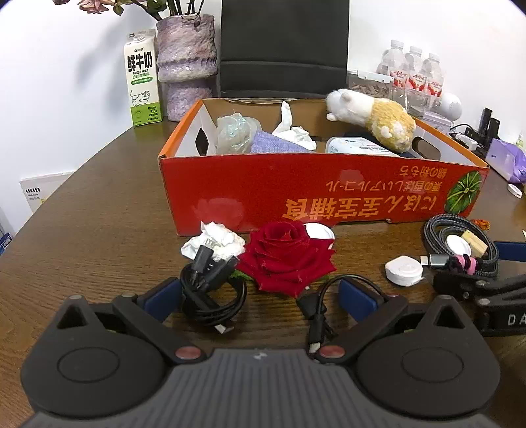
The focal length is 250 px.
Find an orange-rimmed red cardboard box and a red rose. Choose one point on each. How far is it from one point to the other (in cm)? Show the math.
Orange-rimmed red cardboard box: pixel (242, 192), depth ≈ 17.4 cm
Red rose: pixel (282, 259), depth ≈ 14.2 cm
Difference in the image plane ≈ 5.0 cm
Depth difference = 17.4 - 14.2 = 3.2 cm
Total distance = √(difference in the image plane² + depth difference²) = √(5.0² + 3.2²) = 5.9 cm
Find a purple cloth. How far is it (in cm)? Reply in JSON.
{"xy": [263, 143], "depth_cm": 28.5}
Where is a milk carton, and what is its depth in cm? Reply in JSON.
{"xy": [139, 49], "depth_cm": 39.5}
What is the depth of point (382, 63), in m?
0.462
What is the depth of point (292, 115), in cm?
36.0
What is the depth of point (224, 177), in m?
0.165
